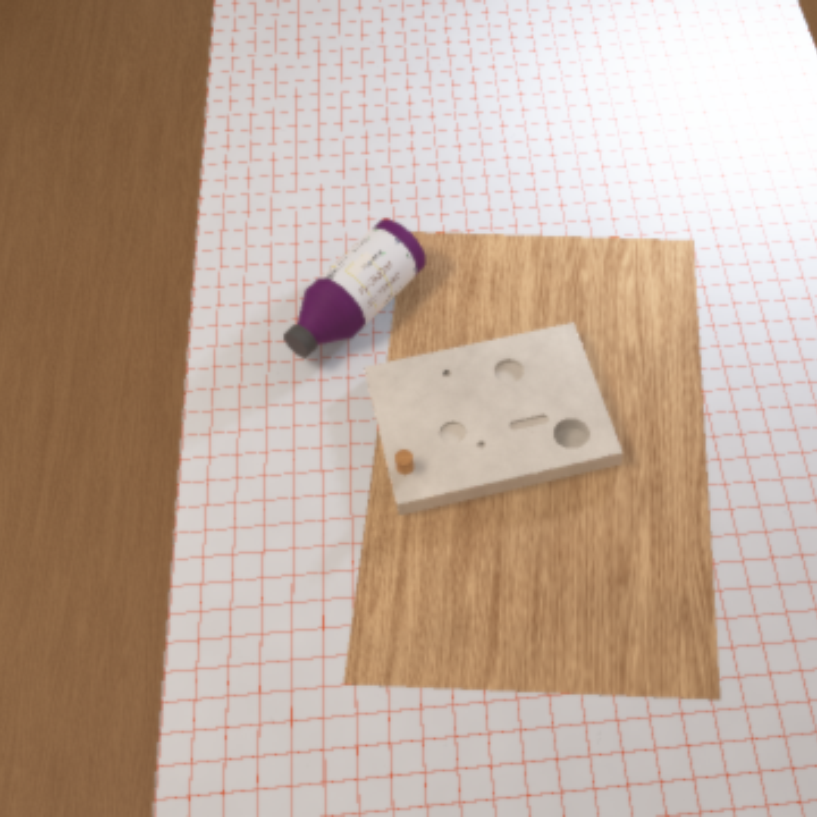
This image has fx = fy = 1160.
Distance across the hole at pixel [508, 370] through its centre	0.03 m
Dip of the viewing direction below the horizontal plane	55°
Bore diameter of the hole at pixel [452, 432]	0.02 m
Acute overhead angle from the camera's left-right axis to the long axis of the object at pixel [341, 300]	51°
